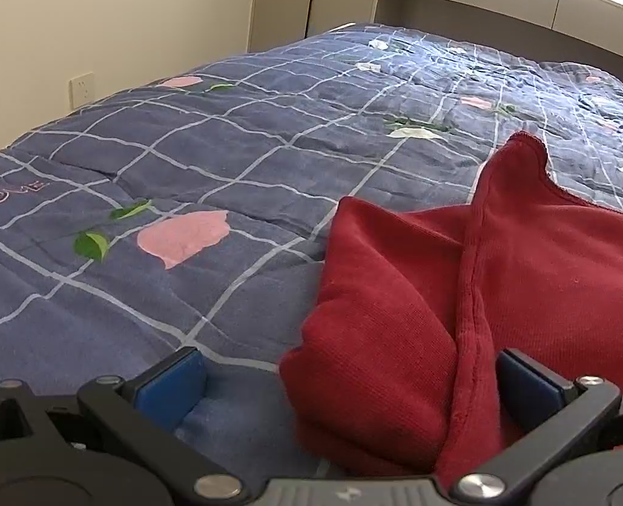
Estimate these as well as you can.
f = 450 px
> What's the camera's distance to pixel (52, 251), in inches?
Approximately 7.5 inches.
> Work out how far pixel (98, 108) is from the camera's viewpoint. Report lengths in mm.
Approximately 354 millimetres.
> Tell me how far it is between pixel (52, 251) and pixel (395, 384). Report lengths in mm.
Approximately 169 millimetres.
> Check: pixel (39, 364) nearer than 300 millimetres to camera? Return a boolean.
True
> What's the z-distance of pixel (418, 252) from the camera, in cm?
Approximately 20.2 centimetres.
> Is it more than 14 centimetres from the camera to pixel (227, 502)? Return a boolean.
False
